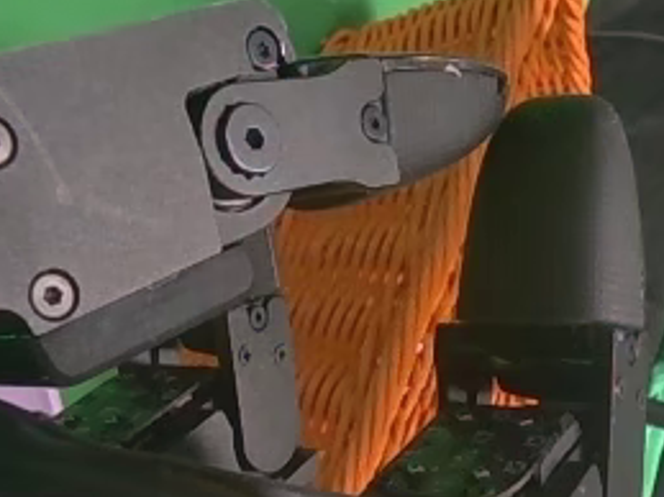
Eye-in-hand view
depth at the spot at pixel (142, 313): 125 millimeters
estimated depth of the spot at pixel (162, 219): 117 millimeters
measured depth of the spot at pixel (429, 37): 348 millimeters
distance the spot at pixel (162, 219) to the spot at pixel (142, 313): 14 millimeters
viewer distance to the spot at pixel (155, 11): 292 millimeters
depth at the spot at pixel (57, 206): 107 millimeters
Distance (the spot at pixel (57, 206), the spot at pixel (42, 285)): 8 millimeters
